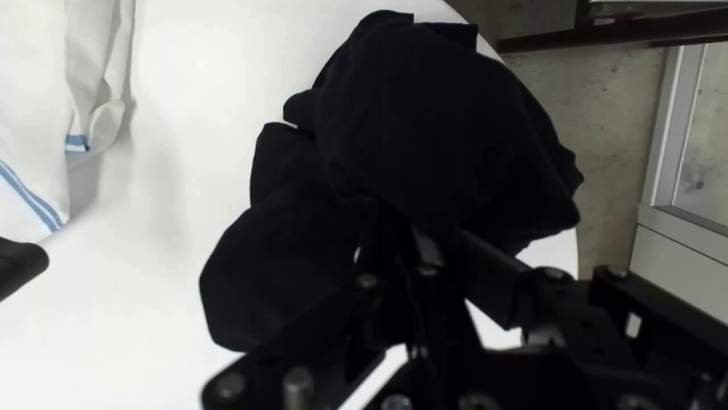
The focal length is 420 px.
The difference in camera distance, the surface at x=610, y=157 minus the surface at x=479, y=295, is 115.7 cm.
As the crow flies, the surface at x=542, y=254 to the surface at x=131, y=332 is 47.0 cm.
The distance between the lens and the surface at x=153, y=123 is 41.8 cm.
Looking through the camera, the surface at x=542, y=254 is about 45.9 cm away.
